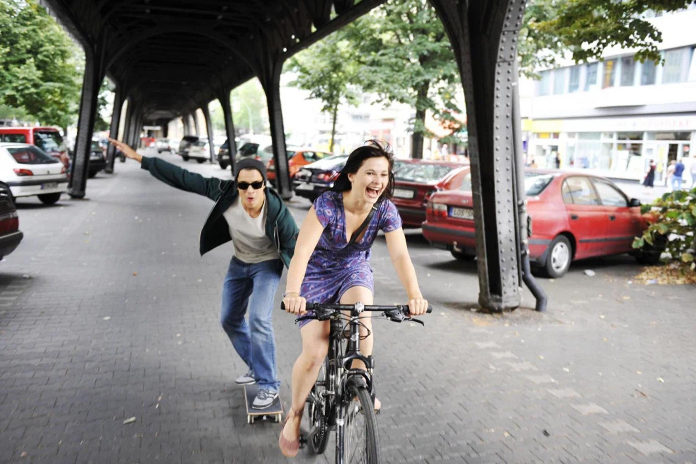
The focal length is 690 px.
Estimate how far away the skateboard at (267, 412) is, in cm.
439.8
